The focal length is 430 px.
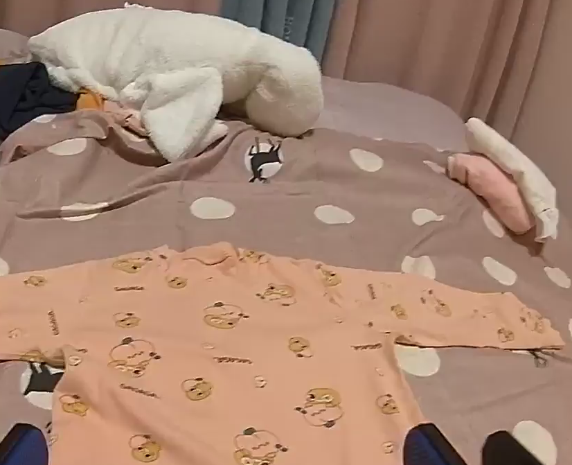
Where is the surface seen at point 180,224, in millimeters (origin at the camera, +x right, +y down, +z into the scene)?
(-141, -13, 561)

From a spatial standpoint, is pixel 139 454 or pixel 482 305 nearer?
pixel 139 454

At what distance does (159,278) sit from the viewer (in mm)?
444

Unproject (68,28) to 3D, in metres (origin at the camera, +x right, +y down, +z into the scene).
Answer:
(-0.408, -0.427, 0.700)

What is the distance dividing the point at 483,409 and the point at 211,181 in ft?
1.663

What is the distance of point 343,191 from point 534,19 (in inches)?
54.12

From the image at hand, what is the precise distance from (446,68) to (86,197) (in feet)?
4.580

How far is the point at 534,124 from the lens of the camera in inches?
59.37

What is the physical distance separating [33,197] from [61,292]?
20.8 cm

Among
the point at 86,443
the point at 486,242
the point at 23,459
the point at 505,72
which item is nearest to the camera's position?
the point at 23,459

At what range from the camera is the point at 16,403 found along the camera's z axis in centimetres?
27.3

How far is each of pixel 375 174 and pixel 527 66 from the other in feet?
4.072

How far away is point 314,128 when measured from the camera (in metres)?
0.854

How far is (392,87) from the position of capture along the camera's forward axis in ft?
4.573

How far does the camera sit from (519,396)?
41.8 centimetres

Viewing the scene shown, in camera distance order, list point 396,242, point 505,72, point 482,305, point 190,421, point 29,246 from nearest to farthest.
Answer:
1. point 190,421
2. point 29,246
3. point 482,305
4. point 396,242
5. point 505,72

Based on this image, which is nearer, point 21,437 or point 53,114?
point 21,437

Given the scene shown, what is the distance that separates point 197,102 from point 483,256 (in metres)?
0.542

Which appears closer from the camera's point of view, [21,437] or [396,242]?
[21,437]

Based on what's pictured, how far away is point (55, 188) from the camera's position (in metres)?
0.537

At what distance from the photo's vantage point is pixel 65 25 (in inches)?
27.82

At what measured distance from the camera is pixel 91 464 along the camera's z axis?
24.3 centimetres

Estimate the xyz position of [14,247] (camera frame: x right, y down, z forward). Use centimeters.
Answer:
(-32.1, 0.7, 43.5)
